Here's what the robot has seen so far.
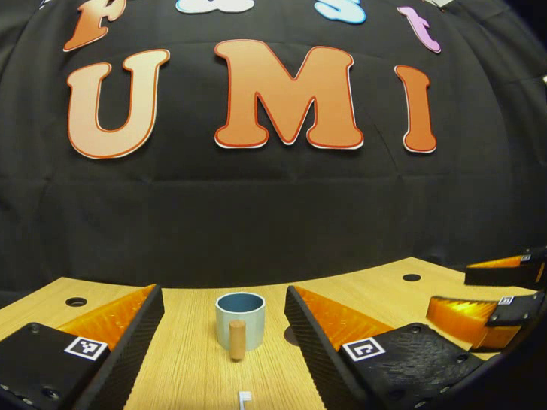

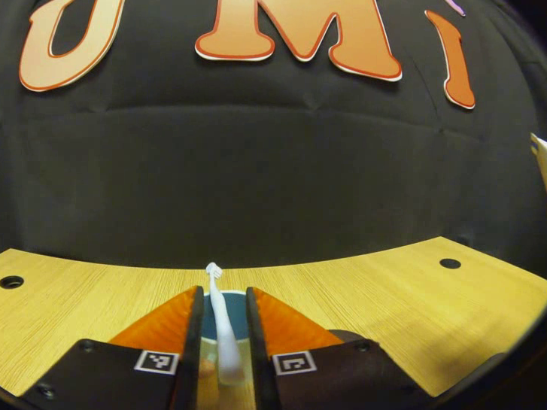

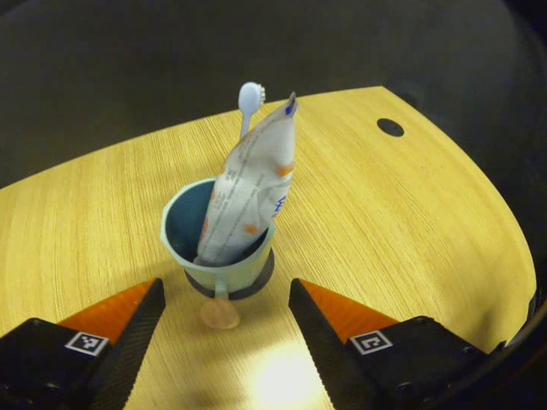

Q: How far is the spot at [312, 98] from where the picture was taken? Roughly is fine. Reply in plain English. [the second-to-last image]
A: The depth is 368 millimeters.
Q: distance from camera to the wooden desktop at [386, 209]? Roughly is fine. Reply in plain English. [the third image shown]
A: The depth is 312 millimeters.
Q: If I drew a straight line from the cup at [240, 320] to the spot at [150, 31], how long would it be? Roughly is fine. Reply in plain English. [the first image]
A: That's roughly 813 millimeters.
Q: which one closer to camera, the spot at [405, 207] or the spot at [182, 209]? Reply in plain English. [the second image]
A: The spot at [182, 209] is closest.
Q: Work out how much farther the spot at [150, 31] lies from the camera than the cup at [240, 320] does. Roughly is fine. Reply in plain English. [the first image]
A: The spot at [150, 31] is farther by 127 millimeters.
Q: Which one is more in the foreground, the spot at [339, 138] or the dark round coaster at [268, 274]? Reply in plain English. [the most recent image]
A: The dark round coaster at [268, 274] is closer.
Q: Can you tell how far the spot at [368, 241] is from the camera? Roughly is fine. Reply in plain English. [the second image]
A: Roughly 504 millimeters.
